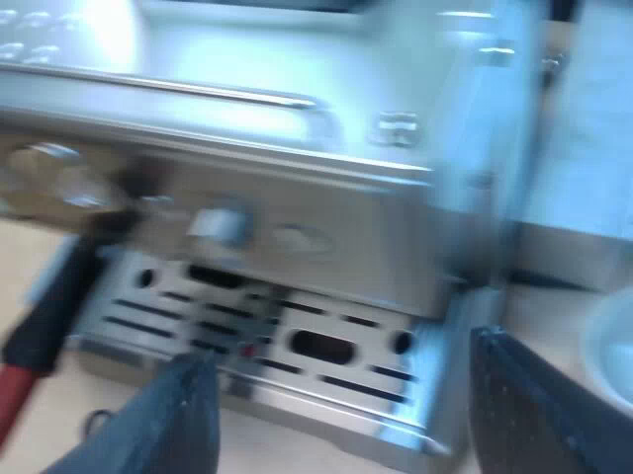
Prompt: distance from pixel (538, 142) to the spot @ (58, 296), in centimetres?
Response: Around 35.0 centimeters

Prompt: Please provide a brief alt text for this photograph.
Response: Blurry close-up of a silver appliance with a slotted tray

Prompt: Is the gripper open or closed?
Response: Open

Prompt: Can you tell how far pixel (556, 232) is from the camera, in centimetres?
Response: Around 42.5 centimeters

Prompt: Could you estimate how far the spot @ (58, 296) is from the camera, in centimetres?
Response: Around 34.3 centimeters

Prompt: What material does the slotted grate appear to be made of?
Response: Shiny metal

Prompt: Between pixel (607, 79) and pixel (593, 355), which is at greater depth?
Response: Pixel (607, 79)

